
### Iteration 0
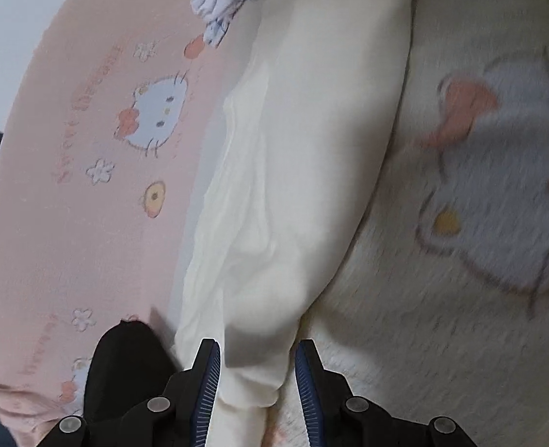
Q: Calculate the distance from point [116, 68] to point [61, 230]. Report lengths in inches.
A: Just about 14.4 inches.
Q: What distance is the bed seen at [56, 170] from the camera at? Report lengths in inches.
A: The bed seen at [56, 170] sits about 19.0 inches away.
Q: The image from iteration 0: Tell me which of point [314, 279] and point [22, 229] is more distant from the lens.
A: It would be point [22, 229].

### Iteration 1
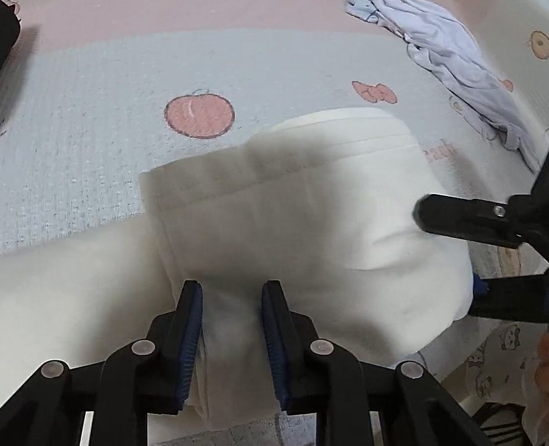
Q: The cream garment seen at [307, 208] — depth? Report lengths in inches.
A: About 5.1 inches.
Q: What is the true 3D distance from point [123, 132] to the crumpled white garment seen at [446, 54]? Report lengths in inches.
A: It's about 16.6 inches.
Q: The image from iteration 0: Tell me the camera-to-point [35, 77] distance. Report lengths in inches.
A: I'd estimate 16.9 inches.
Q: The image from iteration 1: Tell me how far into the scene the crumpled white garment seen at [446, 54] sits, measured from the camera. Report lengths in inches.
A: Around 13.2 inches.
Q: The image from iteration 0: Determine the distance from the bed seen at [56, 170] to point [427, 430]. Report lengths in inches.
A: Best guess: 26.2 inches.
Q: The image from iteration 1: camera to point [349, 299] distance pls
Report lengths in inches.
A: 5.0 inches.
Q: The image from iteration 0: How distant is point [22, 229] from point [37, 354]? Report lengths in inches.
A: That's roughly 11.1 inches.
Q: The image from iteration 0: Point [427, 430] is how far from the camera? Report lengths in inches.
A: I'd estimate 2.2 inches.
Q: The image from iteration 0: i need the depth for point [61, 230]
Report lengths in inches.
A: Somewhere near 19.4 inches.
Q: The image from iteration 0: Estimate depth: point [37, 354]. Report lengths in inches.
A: The depth is 18.0 inches.
